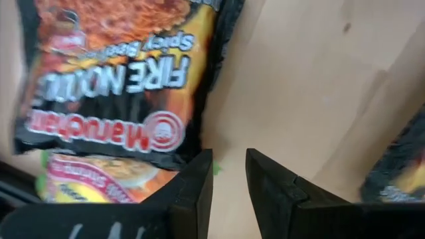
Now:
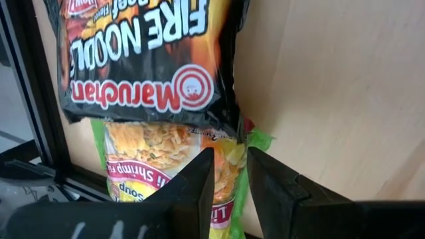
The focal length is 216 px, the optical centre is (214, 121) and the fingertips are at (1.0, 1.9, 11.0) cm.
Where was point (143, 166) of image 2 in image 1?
[97, 171]
